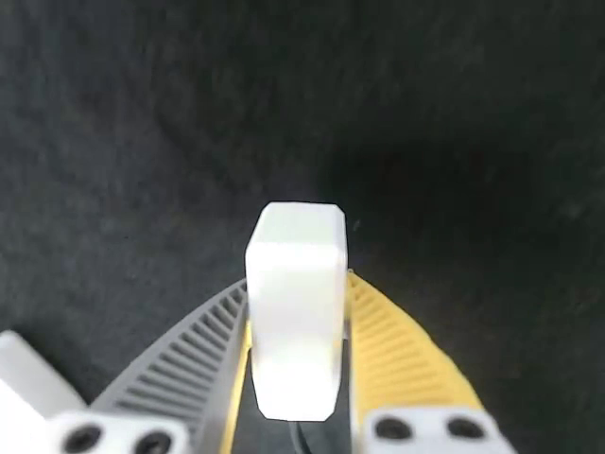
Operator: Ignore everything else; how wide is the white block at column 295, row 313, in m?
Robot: That'd be about 0.024 m.
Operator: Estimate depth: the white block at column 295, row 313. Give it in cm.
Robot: The depth is 10.2 cm.
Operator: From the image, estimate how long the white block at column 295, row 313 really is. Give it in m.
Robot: Estimated 0.059 m.
